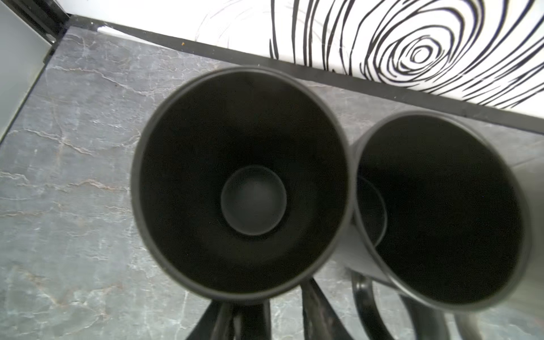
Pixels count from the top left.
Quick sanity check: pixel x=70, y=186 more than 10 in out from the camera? no
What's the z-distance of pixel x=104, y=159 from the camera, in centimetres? 17.7
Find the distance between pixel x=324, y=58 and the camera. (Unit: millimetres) 227
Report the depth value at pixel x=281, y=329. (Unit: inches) 6.0
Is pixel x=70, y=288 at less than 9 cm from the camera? no
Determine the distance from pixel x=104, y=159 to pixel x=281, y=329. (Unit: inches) 8.2
